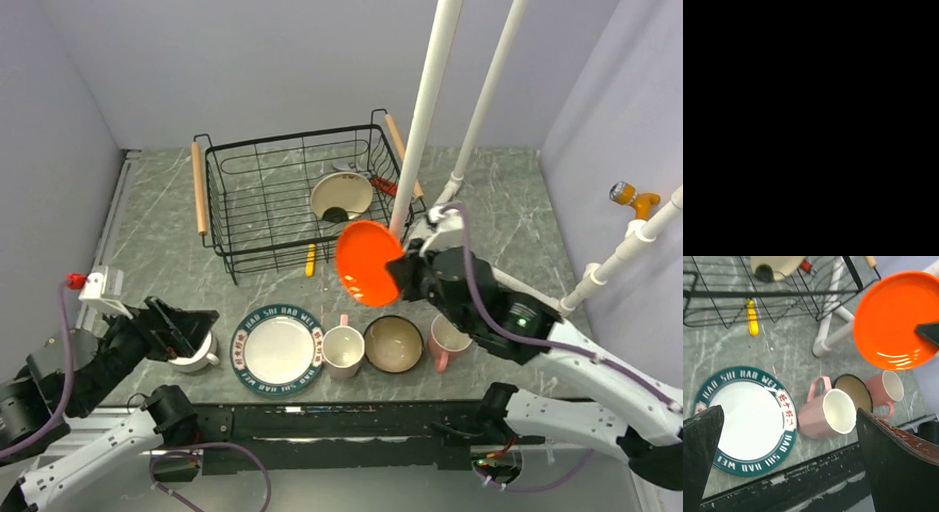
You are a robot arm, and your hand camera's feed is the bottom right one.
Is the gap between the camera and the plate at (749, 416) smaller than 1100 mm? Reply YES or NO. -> YES
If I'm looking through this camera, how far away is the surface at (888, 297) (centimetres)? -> About 36.0 cm from the camera.
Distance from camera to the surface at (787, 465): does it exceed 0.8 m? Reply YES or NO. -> NO
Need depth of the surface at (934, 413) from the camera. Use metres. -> The depth is 0.850 m.
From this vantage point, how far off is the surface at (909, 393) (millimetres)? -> Around 816 mm.
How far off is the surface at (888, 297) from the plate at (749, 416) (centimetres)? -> ~31.2 cm
